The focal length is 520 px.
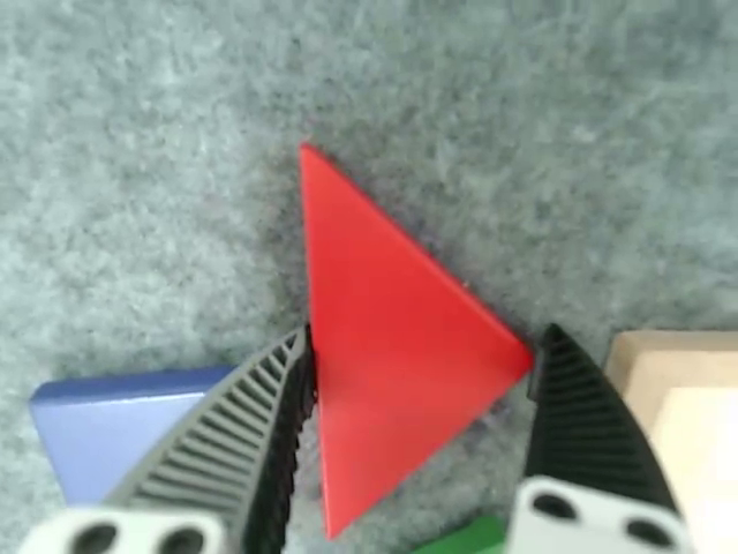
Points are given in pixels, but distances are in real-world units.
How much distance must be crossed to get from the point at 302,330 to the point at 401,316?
0.02 meters

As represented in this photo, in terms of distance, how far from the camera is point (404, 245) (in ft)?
0.37

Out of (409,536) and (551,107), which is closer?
(551,107)

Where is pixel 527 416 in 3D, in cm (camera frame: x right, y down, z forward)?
(4.3, 3.6, 13.5)

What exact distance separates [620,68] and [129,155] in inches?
4.01

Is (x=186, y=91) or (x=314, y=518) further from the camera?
(x=314, y=518)

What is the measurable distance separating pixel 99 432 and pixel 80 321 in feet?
0.09

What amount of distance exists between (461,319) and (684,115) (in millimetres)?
61

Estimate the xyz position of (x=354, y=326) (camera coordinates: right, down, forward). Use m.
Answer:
(-0.001, 0.011, 0.117)

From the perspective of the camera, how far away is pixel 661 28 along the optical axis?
100mm

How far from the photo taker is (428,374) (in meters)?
0.12

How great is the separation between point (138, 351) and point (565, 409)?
3.98 inches

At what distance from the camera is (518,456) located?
0.462 feet

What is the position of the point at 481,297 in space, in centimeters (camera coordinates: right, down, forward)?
(2.9, 0.5, 12.5)

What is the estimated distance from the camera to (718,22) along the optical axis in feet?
0.33

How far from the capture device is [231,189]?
0.379ft

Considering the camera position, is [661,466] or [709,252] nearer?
[661,466]

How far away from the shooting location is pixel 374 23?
0.10 meters

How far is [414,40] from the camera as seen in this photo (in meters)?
0.10

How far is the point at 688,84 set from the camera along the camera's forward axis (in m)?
0.10

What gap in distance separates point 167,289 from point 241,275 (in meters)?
0.02
